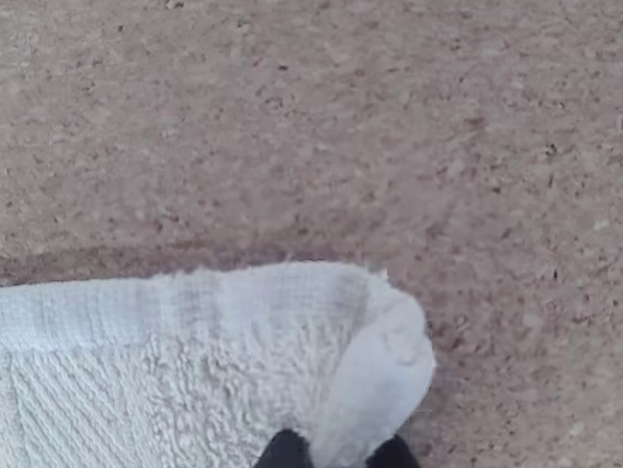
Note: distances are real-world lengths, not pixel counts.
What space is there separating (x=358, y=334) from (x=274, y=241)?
0.64 inches

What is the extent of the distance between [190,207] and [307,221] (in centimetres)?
1.6

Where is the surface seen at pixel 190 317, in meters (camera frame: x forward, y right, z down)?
(0.098, -0.016, 0.011)

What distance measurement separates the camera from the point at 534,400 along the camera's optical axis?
10.0 centimetres

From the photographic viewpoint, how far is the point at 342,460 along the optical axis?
0.092 m

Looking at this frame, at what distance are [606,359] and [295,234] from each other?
4.5cm

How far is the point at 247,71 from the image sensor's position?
0.324 feet

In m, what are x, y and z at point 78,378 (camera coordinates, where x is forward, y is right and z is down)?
(0.101, -0.032, 0.019)

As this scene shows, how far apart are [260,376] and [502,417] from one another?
0.033m

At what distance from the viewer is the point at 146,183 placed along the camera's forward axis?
10.1cm

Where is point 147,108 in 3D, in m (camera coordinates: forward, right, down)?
(0.100, -0.022, -0.017)

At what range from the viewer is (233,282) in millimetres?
98

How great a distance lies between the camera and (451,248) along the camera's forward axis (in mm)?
99

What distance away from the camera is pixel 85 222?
0.338 feet

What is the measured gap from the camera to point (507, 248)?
98mm

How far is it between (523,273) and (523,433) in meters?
0.022

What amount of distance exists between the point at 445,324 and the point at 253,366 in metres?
0.025

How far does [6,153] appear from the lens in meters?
0.103
